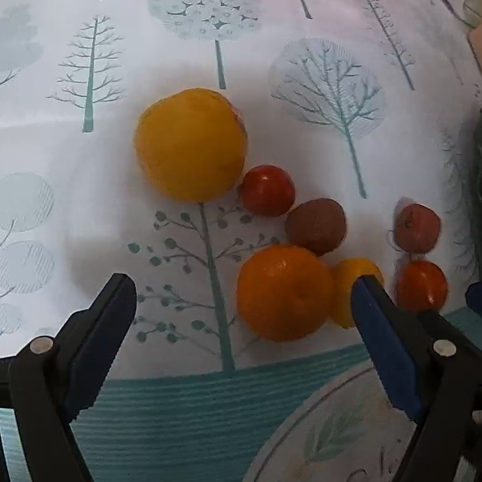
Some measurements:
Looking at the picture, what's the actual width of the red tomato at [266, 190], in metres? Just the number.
0.028

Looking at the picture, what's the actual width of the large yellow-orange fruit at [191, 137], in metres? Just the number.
0.048

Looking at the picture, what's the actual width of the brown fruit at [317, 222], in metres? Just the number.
0.031

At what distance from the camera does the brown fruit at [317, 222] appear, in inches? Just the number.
6.1

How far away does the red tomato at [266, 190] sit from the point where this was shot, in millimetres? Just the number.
162

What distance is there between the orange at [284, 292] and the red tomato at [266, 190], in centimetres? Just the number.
5.2

